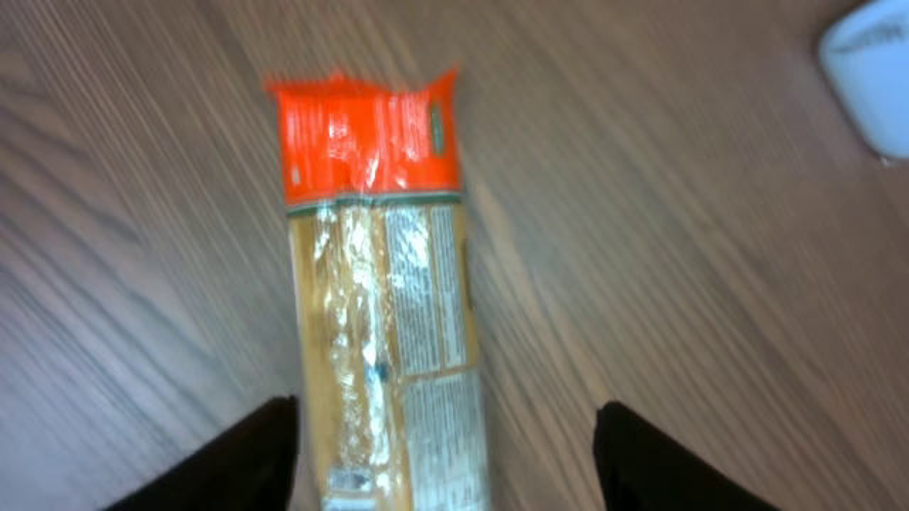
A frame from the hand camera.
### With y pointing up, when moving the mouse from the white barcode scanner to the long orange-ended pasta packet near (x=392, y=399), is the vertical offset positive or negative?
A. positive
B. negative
B

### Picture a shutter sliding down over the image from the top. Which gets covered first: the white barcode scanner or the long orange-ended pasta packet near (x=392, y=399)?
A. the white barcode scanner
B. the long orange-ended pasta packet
A

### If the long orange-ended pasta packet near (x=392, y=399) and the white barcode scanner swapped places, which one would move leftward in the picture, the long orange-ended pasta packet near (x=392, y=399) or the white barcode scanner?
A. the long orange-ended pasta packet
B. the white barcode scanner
B

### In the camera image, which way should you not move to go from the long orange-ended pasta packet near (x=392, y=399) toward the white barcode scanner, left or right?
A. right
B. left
B

